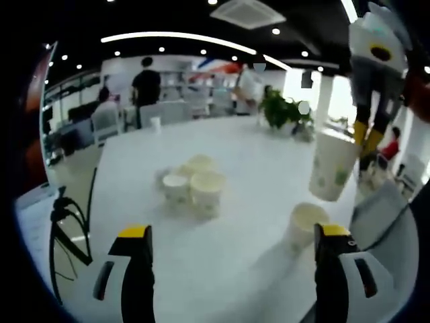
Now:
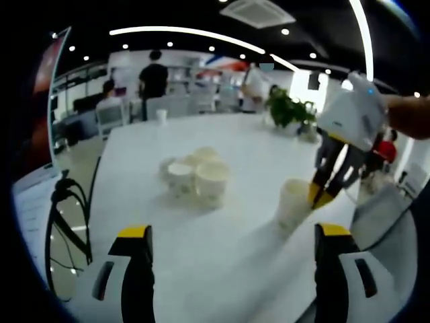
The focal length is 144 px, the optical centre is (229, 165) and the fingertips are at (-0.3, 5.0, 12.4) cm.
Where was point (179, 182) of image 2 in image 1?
[174, 194]
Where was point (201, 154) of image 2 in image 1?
[196, 163]
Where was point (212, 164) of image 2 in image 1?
[207, 174]
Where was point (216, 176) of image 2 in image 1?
[211, 186]
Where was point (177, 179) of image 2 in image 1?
[173, 191]
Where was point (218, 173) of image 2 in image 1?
[212, 183]
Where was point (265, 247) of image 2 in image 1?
[265, 255]
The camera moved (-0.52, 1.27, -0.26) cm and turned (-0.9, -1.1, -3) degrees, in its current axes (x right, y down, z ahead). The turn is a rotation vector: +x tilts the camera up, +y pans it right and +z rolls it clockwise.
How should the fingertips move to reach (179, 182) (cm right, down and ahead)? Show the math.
In image 1: (174, 194)
Lens distortion: small
With the camera's turn undone = (174, 194) rotated by (0.9, 1.1, 3) degrees = (176, 189)
Shift in y = 189 - 182 = 7 px, too small to triangulate
Depth by eye ≈ 26.9 cm
Right of the camera ≈ -9.8 cm
Down from the camera ≈ 3.3 cm
Offset = (right, down, depth) - fingertips = (-9.8, 3.3, 26.9) - (-0.3, 5.0, 12.4) = (-9.5, -1.7, 14.5) cm
Is that point where the fingertips would close? no
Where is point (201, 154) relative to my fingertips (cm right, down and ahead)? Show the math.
In image 1: (196, 163)
Lens distortion: small
With the camera's turn undone = (196, 163) rotated by (0.9, 1.1, 3) degrees = (199, 159)
Shift in y = 159 - 154 = 5 px, too small to triangulate
Depth by eye ≈ 34.6 cm
Right of the camera ≈ -6.7 cm
Down from the camera ≈ -2.8 cm
Offset = (right, down, depth) - fingertips = (-6.7, -2.8, 34.6) - (-0.3, 5.0, 12.4) = (-6.4, -7.8, 22.2) cm
Is that point where the fingertips would close? no
